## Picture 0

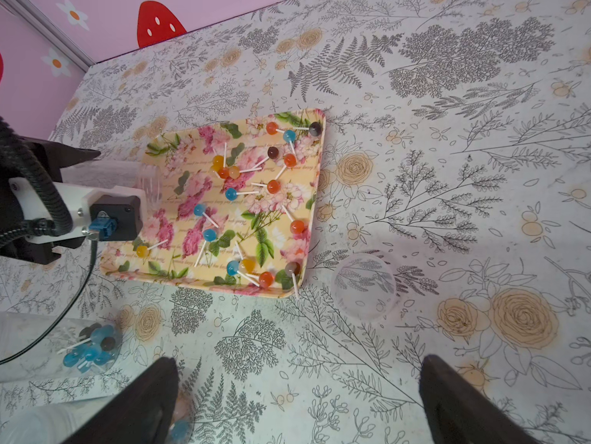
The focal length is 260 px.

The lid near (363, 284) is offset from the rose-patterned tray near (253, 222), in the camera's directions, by 4.4 inches right, 2.1 inches down and 2.6 inches back.
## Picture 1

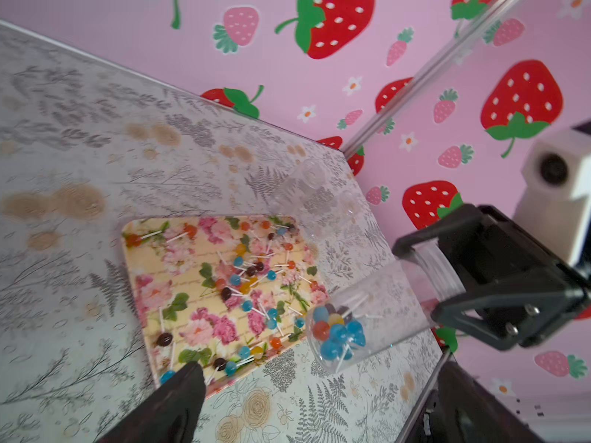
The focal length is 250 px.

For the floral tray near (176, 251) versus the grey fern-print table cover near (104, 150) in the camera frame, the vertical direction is down.
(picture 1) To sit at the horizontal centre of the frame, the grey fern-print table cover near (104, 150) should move right.
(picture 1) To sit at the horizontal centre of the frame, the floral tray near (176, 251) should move right.
